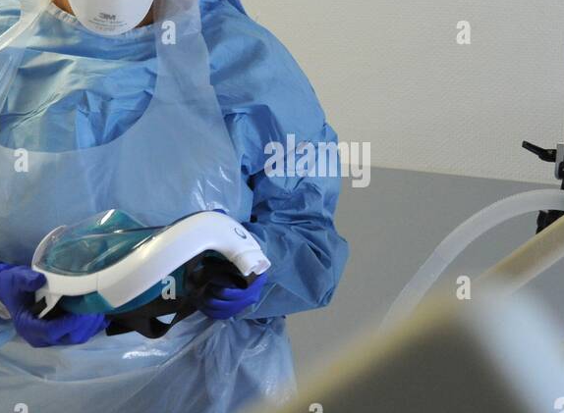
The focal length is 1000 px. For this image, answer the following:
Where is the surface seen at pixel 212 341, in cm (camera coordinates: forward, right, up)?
(143, -10, -19)

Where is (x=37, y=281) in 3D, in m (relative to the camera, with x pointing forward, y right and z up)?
(1.26, -0.30, -0.09)

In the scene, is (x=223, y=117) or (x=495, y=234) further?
(x=495, y=234)

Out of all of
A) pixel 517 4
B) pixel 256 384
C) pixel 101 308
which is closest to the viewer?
pixel 101 308

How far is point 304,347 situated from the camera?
2624 mm

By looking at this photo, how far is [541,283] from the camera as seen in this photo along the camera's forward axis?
8.37ft

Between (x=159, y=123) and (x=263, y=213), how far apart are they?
0.24 meters

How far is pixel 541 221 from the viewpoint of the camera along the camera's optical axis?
193cm

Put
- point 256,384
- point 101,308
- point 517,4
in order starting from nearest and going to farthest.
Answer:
point 101,308 < point 256,384 < point 517,4

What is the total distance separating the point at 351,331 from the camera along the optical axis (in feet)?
8.44

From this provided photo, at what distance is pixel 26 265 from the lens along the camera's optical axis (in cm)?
142

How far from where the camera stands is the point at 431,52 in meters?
2.54

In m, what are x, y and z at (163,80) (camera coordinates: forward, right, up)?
(1.47, -0.17, 0.18)

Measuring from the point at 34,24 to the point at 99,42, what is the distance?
0.10 meters

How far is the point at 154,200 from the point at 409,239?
50.0 inches

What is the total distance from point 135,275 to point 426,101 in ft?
4.93

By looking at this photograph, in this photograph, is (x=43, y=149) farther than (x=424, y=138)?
No

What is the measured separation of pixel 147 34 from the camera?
152cm

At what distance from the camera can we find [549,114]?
2546 millimetres

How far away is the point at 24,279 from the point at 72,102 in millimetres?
285

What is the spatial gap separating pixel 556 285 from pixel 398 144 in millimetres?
546

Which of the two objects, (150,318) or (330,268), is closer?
(150,318)

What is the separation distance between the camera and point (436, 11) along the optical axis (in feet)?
8.29
